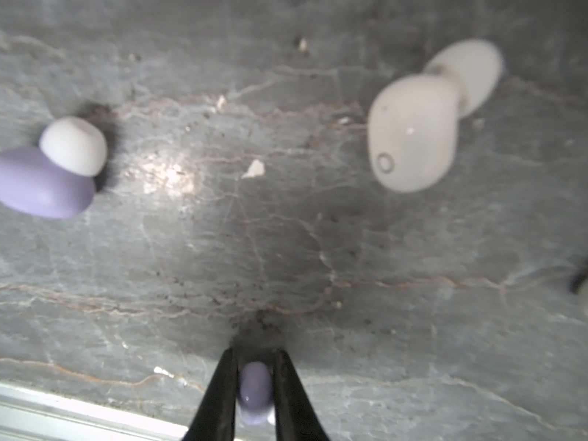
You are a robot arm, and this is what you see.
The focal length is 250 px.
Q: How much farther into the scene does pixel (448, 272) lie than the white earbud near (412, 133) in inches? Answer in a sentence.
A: Measured from the camera, pixel (448, 272) sits behind the white earbud near (412, 133) by 1.3 in.
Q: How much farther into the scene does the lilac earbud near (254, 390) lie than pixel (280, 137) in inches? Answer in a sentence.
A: Measured from the camera, the lilac earbud near (254, 390) sits behind pixel (280, 137) by 1.0 in.
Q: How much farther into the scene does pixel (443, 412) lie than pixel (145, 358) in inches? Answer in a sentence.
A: Measured from the camera, pixel (443, 412) sits behind pixel (145, 358) by 0.9 in.
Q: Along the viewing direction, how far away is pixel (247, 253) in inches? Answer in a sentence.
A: Seen from the camera, pixel (247, 253) lies at a depth of 3.0 in.
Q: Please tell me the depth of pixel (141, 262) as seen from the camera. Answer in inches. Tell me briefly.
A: The depth at pixel (141, 262) is 2.9 in.
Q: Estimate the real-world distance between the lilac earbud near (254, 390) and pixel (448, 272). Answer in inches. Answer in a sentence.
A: As the crow flies, the lilac earbud near (254, 390) to pixel (448, 272) is 2.9 in.
